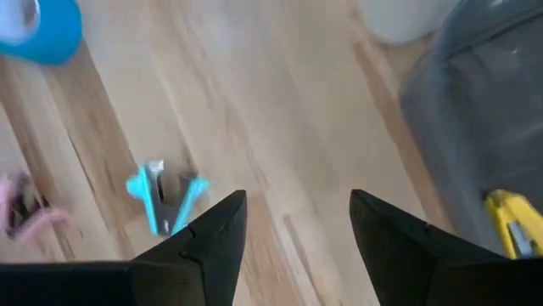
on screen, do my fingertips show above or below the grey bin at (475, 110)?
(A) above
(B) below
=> B
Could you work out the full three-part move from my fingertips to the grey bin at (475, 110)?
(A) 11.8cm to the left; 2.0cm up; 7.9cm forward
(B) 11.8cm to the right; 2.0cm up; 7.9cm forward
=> B
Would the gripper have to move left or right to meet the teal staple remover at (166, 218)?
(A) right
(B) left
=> B
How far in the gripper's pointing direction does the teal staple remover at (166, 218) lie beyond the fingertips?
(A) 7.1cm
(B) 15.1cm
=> A
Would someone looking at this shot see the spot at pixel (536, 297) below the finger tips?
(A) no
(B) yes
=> B
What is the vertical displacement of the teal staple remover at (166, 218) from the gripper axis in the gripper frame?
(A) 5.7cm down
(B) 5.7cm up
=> A
